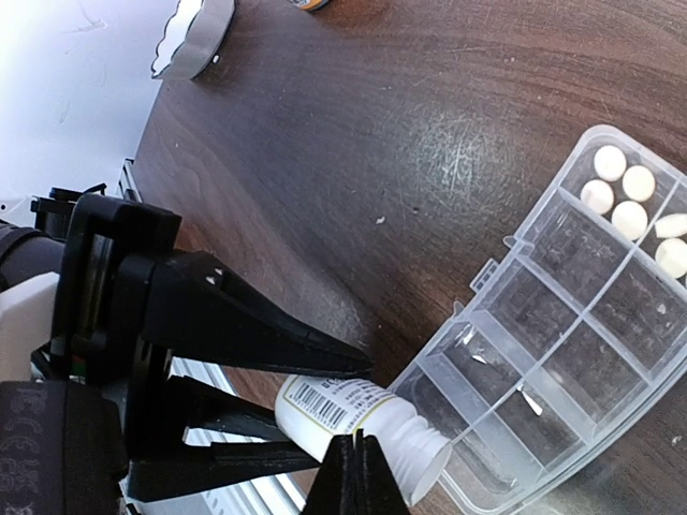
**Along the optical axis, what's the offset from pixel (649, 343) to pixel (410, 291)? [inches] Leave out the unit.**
2.6

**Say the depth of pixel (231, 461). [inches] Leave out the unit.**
3.9

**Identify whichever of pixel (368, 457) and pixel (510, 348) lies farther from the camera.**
pixel (510, 348)

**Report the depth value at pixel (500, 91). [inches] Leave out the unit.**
5.1

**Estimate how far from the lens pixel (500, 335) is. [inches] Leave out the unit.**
4.8

